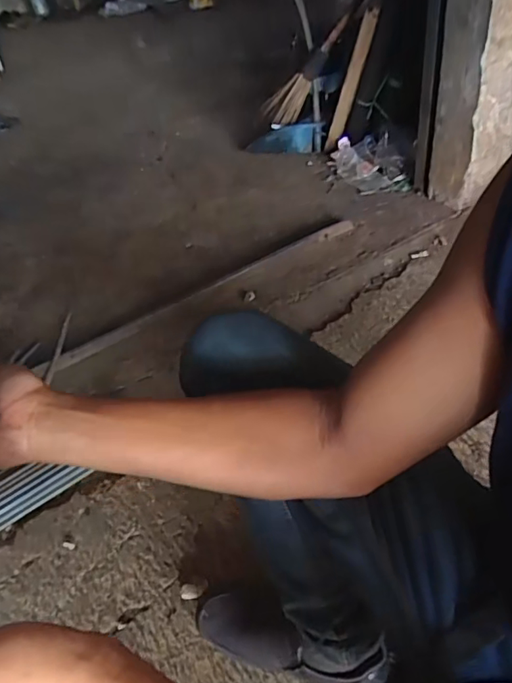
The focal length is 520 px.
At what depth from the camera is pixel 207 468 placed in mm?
408

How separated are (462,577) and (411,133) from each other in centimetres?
144.2

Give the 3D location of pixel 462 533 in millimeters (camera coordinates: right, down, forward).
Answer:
(160, 149, 391)

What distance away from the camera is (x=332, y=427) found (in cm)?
40.6

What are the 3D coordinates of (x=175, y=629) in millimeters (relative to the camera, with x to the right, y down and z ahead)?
(-115, 412, 739)

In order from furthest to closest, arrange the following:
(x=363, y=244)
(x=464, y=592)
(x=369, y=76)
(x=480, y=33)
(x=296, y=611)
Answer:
(x=369, y=76) → (x=363, y=244) → (x=480, y=33) → (x=296, y=611) → (x=464, y=592)

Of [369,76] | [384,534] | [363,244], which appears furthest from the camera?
[369,76]

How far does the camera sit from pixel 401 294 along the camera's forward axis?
116.9cm

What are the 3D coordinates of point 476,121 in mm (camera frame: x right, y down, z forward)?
(522, -519, 1201)

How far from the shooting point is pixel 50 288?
1405 mm

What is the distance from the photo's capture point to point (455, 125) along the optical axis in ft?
4.05

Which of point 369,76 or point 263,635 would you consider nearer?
point 263,635

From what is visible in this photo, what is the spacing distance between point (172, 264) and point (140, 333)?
33.8cm

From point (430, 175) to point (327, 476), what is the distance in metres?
1.21

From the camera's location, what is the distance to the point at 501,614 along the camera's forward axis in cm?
37.2

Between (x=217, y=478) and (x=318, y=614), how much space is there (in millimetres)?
290

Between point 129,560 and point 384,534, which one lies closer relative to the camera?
point 384,534

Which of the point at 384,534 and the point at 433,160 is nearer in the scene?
the point at 384,534

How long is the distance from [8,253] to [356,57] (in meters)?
1.17

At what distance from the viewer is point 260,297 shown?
1257 mm

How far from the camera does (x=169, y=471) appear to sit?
413mm

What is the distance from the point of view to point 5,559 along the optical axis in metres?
0.84

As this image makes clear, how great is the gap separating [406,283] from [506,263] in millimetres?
961
